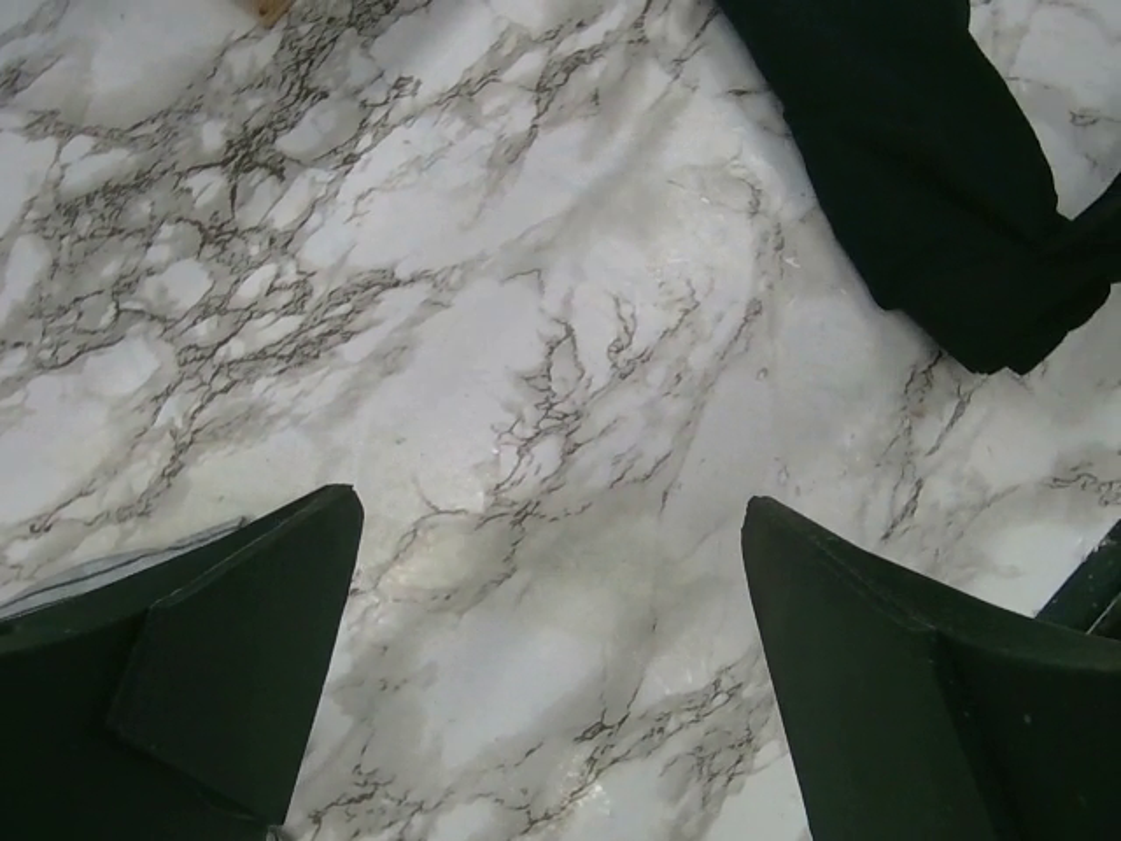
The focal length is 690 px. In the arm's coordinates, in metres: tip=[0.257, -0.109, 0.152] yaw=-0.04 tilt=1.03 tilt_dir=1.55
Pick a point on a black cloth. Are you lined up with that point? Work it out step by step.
Black cloth: at (929, 170)
Where the gripper would land if it went straight down: (558, 524)
Gap right in the image ≈ 0.147 m
Gap up in the image ≈ 0.136 m
Image right, in the arm's axes = (cos(yaw), sin(yaw)) = (cos(-0.04), sin(-0.04)) = (0.999, -0.040)
Image up, in the arm's axes = (-sin(yaw), cos(yaw)) = (0.040, 0.999)
Move = gap right × image right + gap up × image up = 0.147 × (0.999, -0.040) + 0.136 × (0.040, 0.999) = (0.152, 0.130) m
New position = tip + move = (0.257, -0.109) + (0.152, 0.130) = (0.409, 0.021) m
Length of the move = √(0.152² + 0.130²) = 0.200 m
Lined up (within 0.02 m)? 0.200 ≥ 0.02, so no
